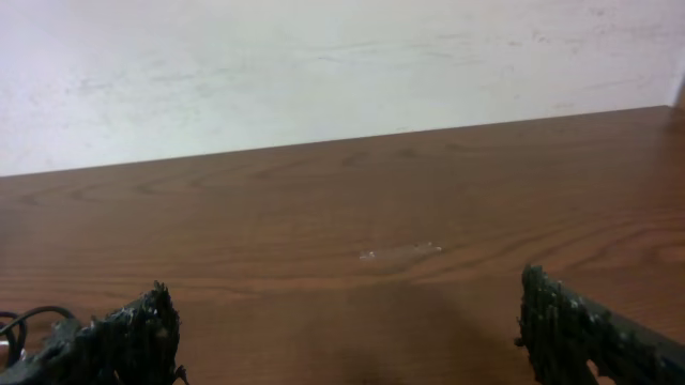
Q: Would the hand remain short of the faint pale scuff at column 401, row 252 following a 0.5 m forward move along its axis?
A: no
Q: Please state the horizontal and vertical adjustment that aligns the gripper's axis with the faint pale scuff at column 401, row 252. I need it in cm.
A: right by 6.2 / down by 13.2
